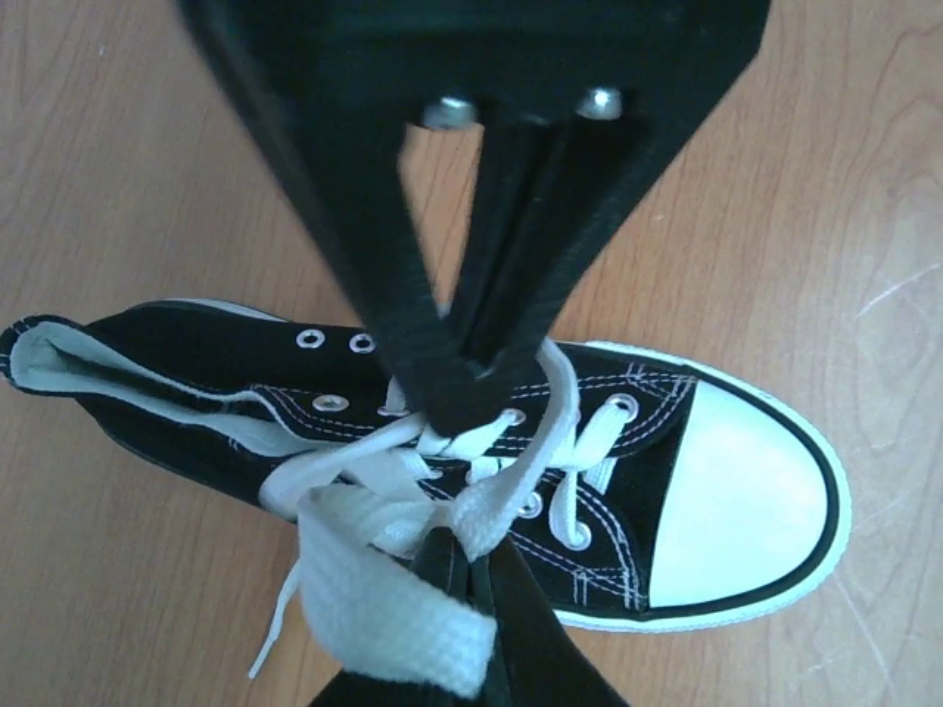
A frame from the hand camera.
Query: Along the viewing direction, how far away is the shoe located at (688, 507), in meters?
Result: 0.162 meters
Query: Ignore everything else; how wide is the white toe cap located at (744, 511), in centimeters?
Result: 4.2 centimeters
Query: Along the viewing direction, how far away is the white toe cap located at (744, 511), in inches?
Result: 6.3 inches
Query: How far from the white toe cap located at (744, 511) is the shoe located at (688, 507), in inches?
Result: 0.6 inches
